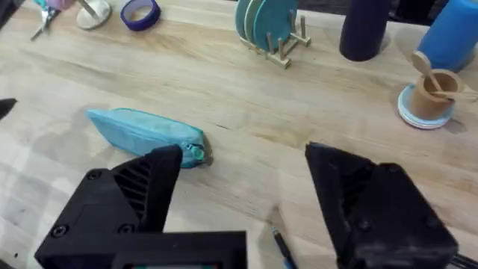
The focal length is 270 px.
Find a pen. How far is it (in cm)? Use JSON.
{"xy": [287, 258], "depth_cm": 40.7}
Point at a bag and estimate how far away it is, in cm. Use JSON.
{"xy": [138, 131], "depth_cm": 45.3}
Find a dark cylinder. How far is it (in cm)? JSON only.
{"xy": [364, 26], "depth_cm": 45.6}
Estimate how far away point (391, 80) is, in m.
0.494
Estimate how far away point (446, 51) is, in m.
0.419
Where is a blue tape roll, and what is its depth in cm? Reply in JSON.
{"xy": [137, 25], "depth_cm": 67.0}
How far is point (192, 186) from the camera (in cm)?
49.2
